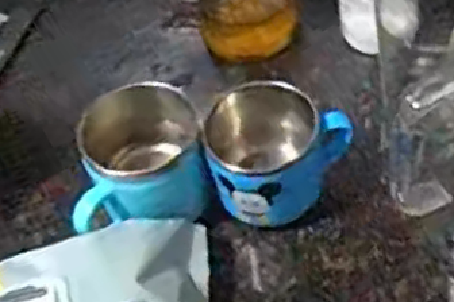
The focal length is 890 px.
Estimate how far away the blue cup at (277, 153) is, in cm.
63.6
